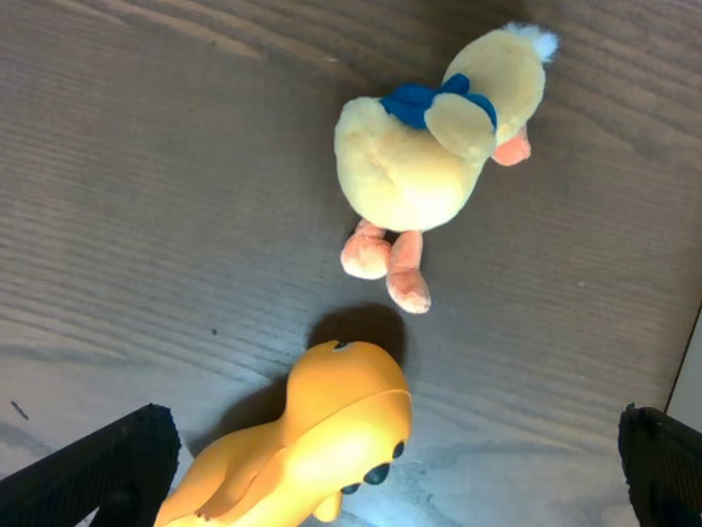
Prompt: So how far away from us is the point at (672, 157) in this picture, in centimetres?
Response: 26.3 cm

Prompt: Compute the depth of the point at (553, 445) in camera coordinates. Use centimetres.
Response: 27.3 cm

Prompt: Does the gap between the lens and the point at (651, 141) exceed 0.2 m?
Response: yes

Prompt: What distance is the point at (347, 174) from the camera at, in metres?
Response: 0.214 m

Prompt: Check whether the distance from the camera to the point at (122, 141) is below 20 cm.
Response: no

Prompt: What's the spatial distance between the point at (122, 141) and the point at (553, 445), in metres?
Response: 0.303 m

